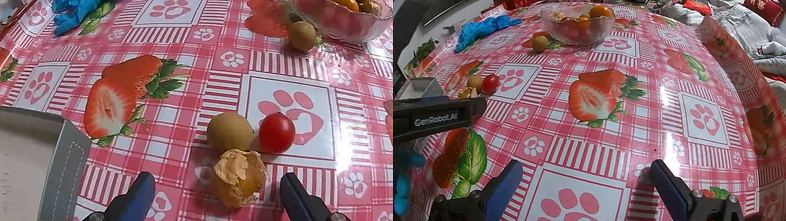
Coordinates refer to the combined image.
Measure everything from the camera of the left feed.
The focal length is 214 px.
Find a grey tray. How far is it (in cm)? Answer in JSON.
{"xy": [72, 159], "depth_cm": 11.6}
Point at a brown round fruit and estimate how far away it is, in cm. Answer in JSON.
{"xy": [230, 131], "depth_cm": 11.8}
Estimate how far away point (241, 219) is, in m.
0.11
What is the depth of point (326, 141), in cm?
13.3
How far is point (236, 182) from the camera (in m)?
0.10
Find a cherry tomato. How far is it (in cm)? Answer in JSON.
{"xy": [277, 132], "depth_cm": 12.0}
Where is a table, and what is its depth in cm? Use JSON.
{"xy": [284, 62], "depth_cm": 16.9}
